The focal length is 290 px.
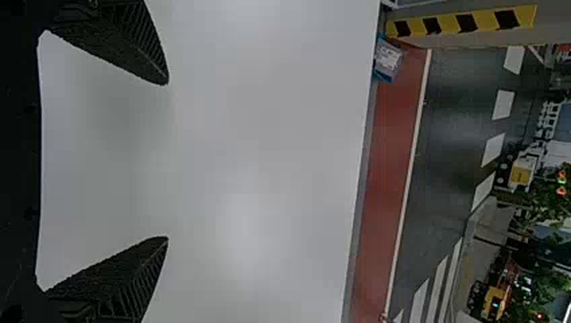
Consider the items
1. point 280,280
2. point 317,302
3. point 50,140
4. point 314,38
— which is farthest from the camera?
point 317,302

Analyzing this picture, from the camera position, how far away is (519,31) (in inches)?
66.27

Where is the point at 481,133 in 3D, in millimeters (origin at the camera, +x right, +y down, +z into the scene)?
(3428, -463, 5062)

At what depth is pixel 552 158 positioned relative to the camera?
28.612ft

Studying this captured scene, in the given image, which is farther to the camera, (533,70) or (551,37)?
(533,70)

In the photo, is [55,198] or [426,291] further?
[426,291]

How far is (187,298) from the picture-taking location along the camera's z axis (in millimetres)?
300

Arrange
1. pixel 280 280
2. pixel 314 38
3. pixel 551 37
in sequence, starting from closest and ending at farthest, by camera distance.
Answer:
pixel 314 38, pixel 280 280, pixel 551 37

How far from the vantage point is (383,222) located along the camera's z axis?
2.696 metres

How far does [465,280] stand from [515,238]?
163.8cm

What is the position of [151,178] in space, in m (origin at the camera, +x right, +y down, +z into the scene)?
(-0.114, 0.015, 0.247)

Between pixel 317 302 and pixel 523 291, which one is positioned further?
pixel 523 291

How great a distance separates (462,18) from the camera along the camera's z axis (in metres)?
1.680

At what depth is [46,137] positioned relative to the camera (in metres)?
0.191

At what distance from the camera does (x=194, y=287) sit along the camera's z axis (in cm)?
30.3

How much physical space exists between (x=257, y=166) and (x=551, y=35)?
2.294 m

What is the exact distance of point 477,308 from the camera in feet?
23.267

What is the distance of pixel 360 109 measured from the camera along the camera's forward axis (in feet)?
1.476

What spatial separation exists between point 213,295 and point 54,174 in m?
0.205

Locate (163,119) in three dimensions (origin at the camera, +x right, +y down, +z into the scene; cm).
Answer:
(-10.2, -3.4, 24.2)

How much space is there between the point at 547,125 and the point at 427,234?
982.0cm

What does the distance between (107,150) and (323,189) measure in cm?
29.0

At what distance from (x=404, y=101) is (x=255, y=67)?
2.484 metres
